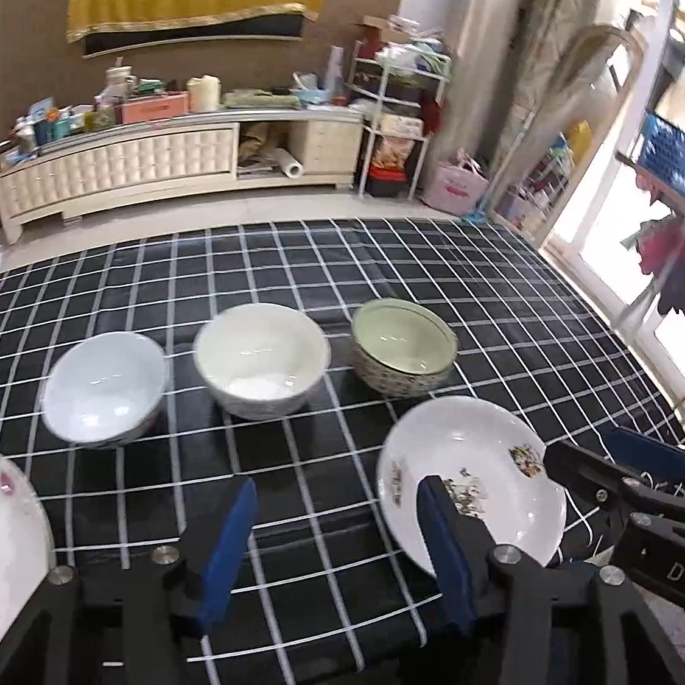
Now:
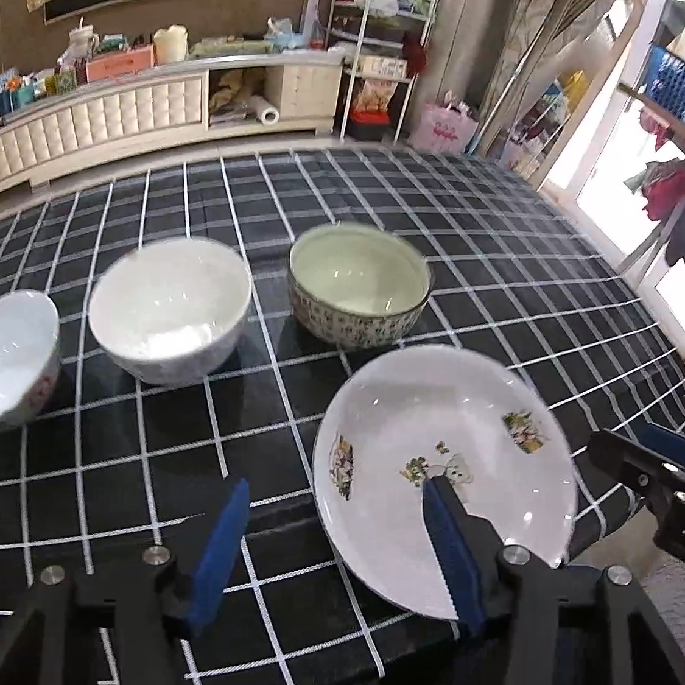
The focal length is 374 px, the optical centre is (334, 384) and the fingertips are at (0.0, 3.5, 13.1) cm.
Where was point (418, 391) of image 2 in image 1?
[447, 430]
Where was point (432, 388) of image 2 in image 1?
[457, 428]
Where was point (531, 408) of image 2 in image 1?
[532, 444]
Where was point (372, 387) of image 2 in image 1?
[416, 427]
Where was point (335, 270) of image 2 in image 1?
[383, 335]
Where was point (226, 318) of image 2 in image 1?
[308, 371]
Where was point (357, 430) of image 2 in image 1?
[404, 458]
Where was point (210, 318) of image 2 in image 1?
[292, 370]
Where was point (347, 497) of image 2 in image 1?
[398, 506]
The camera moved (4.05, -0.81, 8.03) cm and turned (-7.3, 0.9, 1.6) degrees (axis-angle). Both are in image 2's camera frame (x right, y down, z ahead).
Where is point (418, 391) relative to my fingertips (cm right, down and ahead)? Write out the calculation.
Same point in image 1: (447, 430)
Lens distortion: too large to triangulate
Depth: about 24.9 cm
Right of the camera = (x - centre x) * depth / focal length = (418 - 334) * 24.9 / 374 = 5.6 cm
Down from the camera = (y - centre y) * depth / focal length = (391 - 384) * 24.9 / 374 = 0.5 cm
From the fingertips = (right, down, depth) - fingertips = (5.6, 0.5, 24.9) - (0.0, 3.5, 13.1) = (5.6, -3.0, 11.8) cm
If I closed now, would that point be between the fingertips? no
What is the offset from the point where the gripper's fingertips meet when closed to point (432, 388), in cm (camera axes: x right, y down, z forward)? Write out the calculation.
Same point in image 1: (457, 428)
Lens distortion: too large to triangulate
Depth: about 25.2 cm
Right of the camera = (x - centre x) * depth / focal length = (432 - 334) * 25.2 / 374 = 6.6 cm
Down from the camera = (y - centre y) * depth / focal length = (388 - 384) * 25.2 / 374 = 0.3 cm
From the fingertips = (right, down, depth) - fingertips = (6.6, 0.3, 25.2) - (0.0, 3.5, 13.1) = (6.6, -3.2, 12.1) cm
If I closed now, would that point be between the fingertips? no
